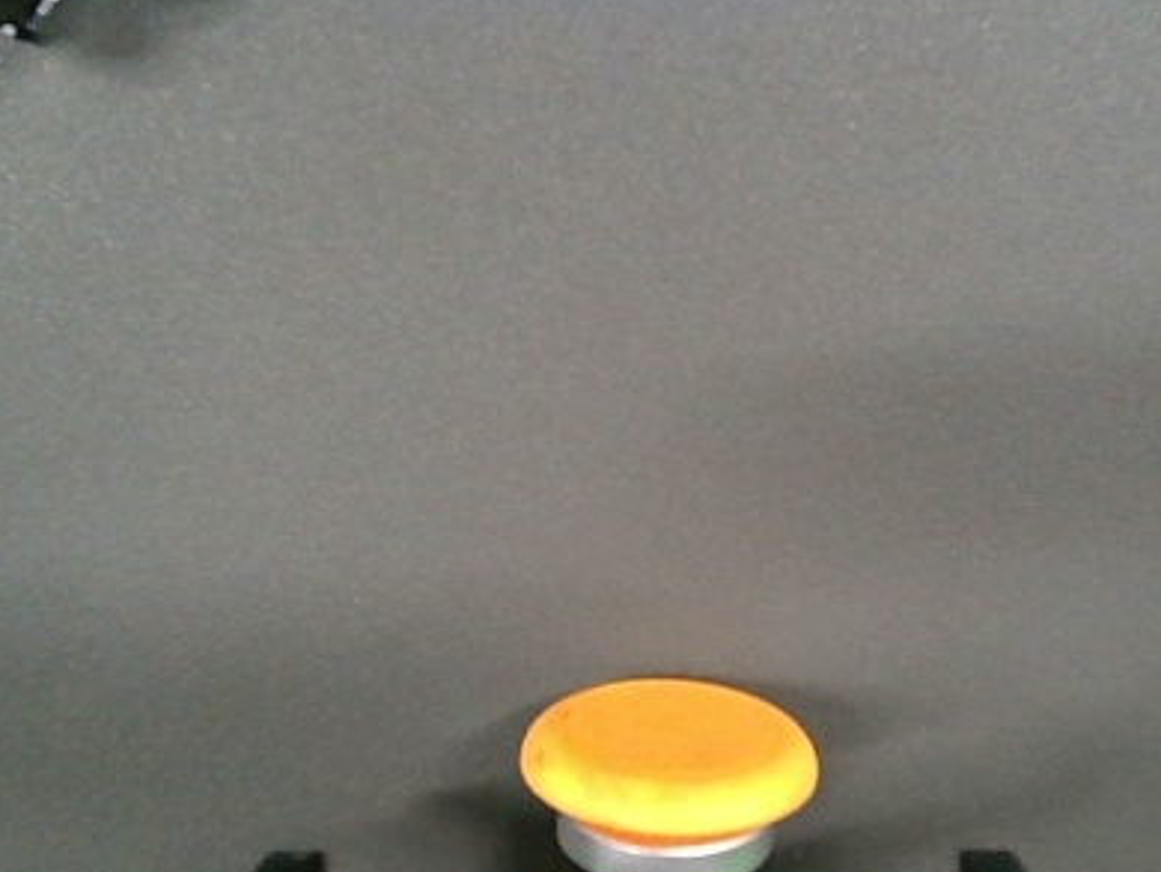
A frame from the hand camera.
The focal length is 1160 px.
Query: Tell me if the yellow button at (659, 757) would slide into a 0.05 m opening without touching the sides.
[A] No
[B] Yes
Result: B
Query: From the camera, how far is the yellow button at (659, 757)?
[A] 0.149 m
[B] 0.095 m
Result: A
